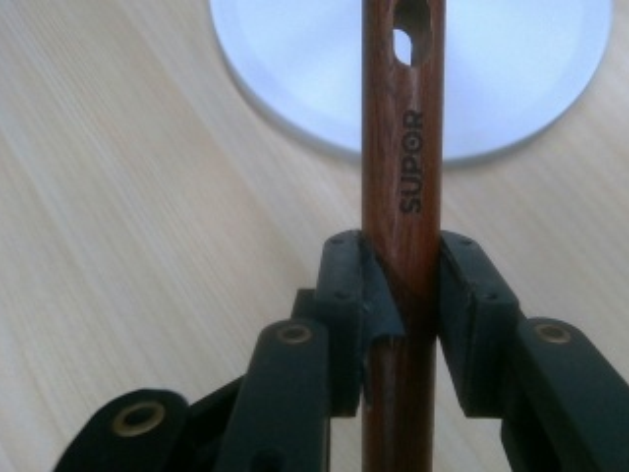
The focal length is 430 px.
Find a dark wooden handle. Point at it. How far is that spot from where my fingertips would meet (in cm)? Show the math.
Where the fingertips would meet: at (390, 260), depth ≈ 11.2 cm
Dark wooden handle: at (401, 83), depth ≈ 8.9 cm
Ahead = object depth - fingertip depth = 8.9 - 11.2 = -2.3 cm
Right of the fingertips ≈ 0.1 cm
Down from the fingertips ≈ -3.8 cm
Straight-line distance = sqrt(ahead^2 + right^2 + down^2) = sqrt((-2.3)^2 + 0.1^2 + (-3.8)^2) = 4.4 cm
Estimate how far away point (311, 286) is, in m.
0.189
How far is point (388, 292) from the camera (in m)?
0.087
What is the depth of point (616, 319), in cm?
19.0
